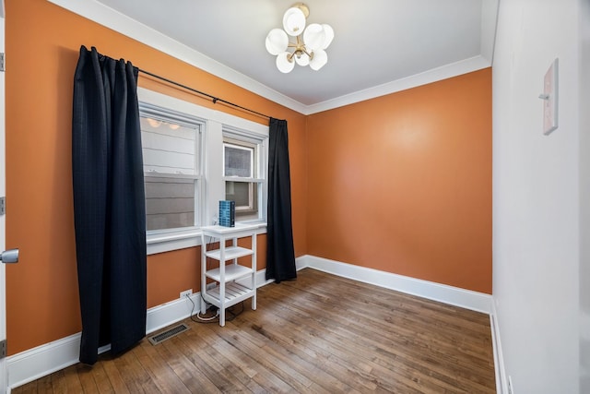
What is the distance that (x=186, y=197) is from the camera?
8.21 feet

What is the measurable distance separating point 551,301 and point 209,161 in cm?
260

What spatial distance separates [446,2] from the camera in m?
1.73

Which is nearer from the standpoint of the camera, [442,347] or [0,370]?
[0,370]

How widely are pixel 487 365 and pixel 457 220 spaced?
1.38 meters

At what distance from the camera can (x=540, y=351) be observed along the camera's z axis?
0.69 meters

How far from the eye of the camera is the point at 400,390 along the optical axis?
1.50 m

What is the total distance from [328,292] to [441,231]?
5.00 ft

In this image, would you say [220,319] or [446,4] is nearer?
[446,4]

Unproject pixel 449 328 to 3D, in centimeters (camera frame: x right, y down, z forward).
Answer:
(144, 122, 216)

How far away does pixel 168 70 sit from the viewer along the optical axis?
7.23 feet

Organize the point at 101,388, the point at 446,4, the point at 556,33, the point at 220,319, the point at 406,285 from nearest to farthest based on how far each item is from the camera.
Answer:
the point at 556,33 < the point at 101,388 < the point at 446,4 < the point at 220,319 < the point at 406,285

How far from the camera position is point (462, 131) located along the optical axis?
2.54 m

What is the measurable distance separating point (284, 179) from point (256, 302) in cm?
164

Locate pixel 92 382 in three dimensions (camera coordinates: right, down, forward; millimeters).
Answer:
(-1335, 1223, 1527)

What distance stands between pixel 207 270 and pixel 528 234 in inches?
100

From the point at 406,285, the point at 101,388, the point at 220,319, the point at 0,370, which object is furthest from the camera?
the point at 406,285

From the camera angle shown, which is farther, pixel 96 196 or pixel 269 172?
pixel 269 172

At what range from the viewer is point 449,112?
2.62m

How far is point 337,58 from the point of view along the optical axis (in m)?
2.46

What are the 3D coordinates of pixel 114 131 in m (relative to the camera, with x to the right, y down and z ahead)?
(-1.39, -0.51, 1.79)

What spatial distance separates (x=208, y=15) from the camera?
1877 millimetres

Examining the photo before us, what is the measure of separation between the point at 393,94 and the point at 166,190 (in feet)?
9.64
